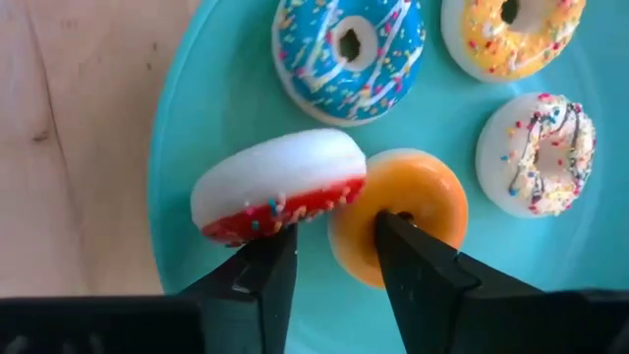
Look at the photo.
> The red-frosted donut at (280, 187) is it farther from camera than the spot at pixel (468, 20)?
no
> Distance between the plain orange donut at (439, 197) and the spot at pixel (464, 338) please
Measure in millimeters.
48 millimeters
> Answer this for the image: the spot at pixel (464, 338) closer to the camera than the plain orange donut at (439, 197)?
yes
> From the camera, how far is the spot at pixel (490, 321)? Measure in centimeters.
5.3 centimeters
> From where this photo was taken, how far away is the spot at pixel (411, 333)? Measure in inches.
3.3 inches
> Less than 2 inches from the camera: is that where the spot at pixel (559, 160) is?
no
